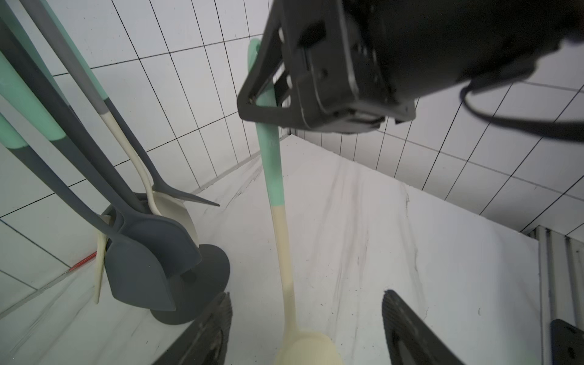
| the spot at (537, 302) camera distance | 0.334 m |
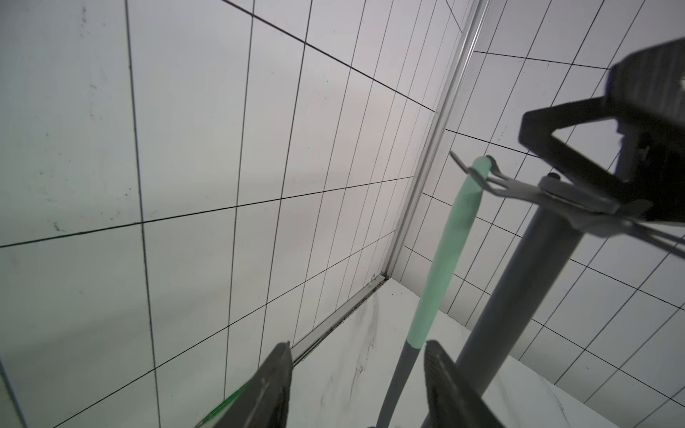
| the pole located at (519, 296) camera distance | 0.117 m |
